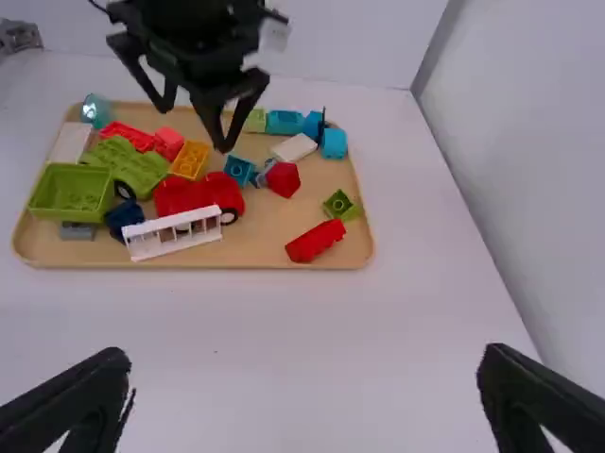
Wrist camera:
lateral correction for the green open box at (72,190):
left 250 mm
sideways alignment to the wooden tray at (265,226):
left 48 mm
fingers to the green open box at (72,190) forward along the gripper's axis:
302 mm
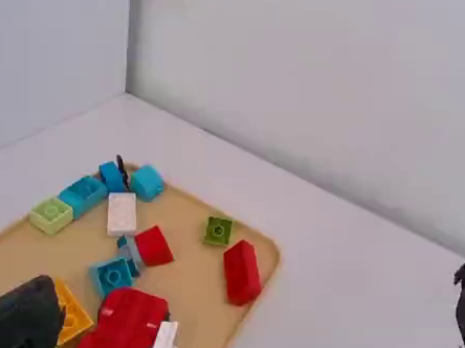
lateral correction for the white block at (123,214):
left 161 mm
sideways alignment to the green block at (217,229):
left 49 mm
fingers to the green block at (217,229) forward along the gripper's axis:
334 mm
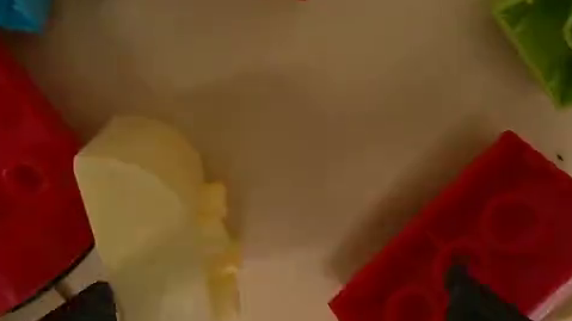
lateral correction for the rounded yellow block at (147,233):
left 27 mm
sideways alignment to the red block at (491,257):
right 48 mm
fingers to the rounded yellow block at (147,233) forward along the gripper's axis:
5 mm
